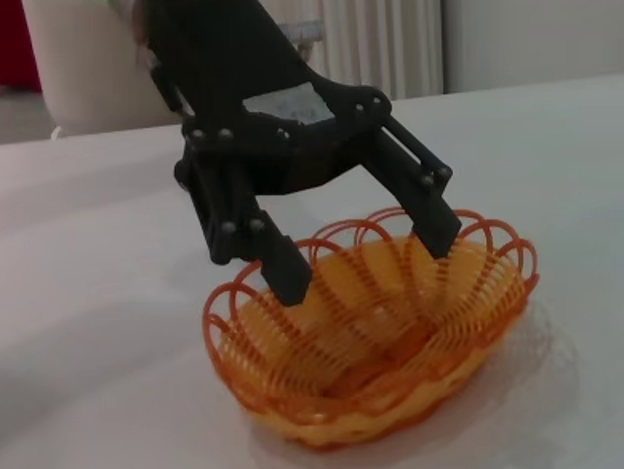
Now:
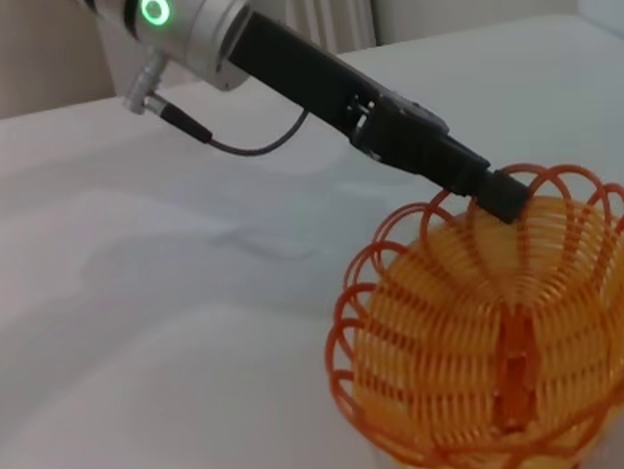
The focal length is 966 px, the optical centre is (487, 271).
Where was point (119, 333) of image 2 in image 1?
[199, 351]
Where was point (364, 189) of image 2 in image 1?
hidden
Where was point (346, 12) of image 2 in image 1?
[415, 54]
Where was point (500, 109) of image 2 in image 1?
[572, 164]
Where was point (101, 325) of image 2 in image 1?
[182, 342]
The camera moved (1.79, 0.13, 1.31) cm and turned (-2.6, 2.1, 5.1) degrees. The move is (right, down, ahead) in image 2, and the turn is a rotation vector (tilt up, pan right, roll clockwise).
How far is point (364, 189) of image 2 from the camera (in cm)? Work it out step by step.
Same point in image 1: hidden, so can't triangulate
Estimated depth ≈ 58.0 cm
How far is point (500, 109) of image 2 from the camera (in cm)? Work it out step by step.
Same point in image 1: (572, 164)
Lens distortion: small
Corrected for the turn = (572, 164) rotated by (2.6, -2.1, -5.1) degrees = (525, 114)
Disparity in x = 525 − 500 = 25 px
Pixels from centre = 525 − 487 = 38 px
Depth = (focal length × move right − pixels from centre × move ahead) ÷ disparity = (966 × 1.79 − 38 × 1.31) ÷ 25 = (1729.14 − 49.78) ÷ 25 = 1679.36 ÷ 25 = 67.2 cm
